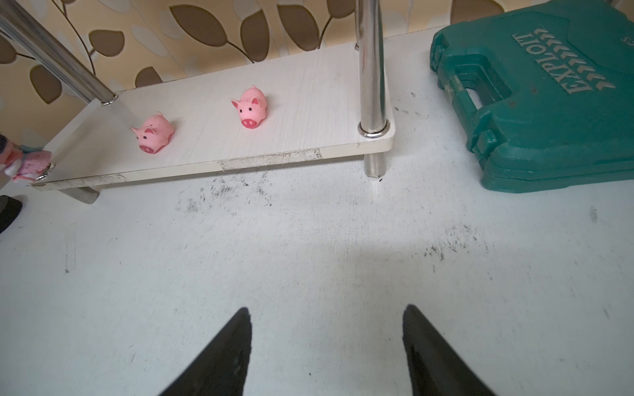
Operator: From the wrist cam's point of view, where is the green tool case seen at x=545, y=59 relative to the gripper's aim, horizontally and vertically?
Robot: right by 22.9 cm, up by 10.2 cm
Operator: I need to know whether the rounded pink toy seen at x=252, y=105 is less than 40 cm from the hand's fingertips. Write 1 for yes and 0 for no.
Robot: 1
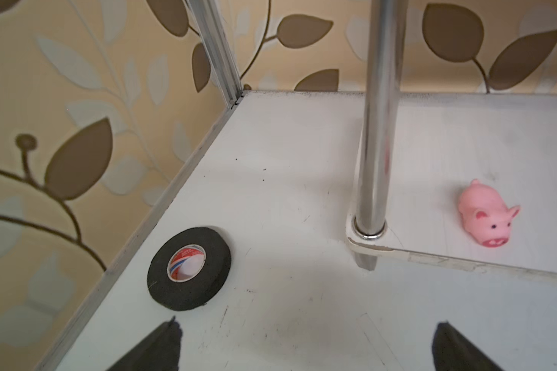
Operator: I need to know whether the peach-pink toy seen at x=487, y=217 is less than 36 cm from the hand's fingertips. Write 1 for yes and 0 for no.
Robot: 1
